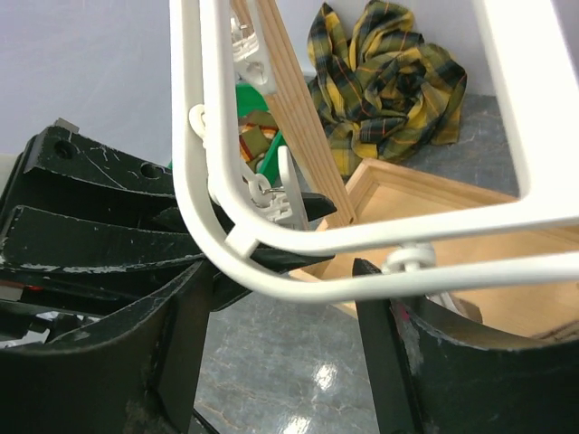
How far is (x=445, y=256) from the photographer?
501 millimetres

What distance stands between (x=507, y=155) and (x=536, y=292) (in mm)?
228

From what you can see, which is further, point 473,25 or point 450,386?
point 473,25

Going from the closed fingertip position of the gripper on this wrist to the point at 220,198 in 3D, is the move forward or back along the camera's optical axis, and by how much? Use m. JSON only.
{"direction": "back", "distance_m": 0.043}

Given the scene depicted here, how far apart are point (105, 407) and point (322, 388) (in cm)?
45.9

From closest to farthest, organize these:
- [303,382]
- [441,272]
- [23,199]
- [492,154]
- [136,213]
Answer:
[441,272] < [23,199] < [136,213] < [303,382] < [492,154]

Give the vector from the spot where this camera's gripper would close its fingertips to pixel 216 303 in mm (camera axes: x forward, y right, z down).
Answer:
(33, -35, 23)

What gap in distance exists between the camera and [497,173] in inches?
21.56

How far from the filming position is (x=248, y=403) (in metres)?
0.49

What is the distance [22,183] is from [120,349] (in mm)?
106

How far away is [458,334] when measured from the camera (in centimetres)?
7.3

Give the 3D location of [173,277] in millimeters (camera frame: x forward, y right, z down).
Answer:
(148, -48, 25)

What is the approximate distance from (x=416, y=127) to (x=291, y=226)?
19.81 inches

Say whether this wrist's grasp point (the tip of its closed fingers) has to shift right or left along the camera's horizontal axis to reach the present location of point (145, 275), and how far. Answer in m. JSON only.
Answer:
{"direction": "left", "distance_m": 0.056}

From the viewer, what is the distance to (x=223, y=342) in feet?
1.84

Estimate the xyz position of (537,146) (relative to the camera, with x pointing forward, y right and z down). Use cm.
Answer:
(8.6, 6.1, -1.8)

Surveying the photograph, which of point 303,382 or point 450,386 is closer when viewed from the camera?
point 450,386

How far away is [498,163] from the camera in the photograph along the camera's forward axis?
555mm

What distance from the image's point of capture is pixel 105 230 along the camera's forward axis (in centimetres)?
13.8

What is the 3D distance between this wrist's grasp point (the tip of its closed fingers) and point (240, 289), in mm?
38

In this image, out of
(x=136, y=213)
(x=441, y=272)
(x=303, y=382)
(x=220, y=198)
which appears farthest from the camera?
(x=303, y=382)

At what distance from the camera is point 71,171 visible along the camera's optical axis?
13.7 cm

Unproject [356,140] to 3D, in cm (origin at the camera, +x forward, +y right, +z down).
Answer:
(58.5, 11.4, -12.8)

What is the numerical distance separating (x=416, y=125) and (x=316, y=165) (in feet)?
0.80

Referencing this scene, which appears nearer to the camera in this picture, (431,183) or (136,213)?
(136,213)

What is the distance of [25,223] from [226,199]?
77 millimetres

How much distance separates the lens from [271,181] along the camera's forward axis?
68.1cm
